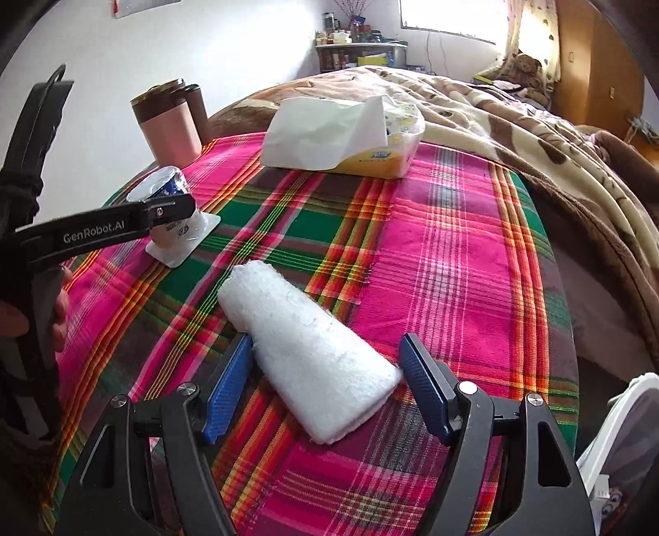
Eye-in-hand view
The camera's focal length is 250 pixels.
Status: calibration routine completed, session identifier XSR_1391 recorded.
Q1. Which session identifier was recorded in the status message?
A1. The recorded session identifier is XSR_1391.

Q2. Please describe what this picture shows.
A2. A black gripper with blue pads is positioned over a brightly coloured plaid cloth holding several household items, with a blanket-covered bed and a window in the background.

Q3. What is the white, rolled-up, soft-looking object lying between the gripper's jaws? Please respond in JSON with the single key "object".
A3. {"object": "rolled white towel or cloth"}

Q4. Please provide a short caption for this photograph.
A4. Gripper approaching items on plaid cloth

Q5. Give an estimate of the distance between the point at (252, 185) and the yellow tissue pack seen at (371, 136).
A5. 0.131 meters.

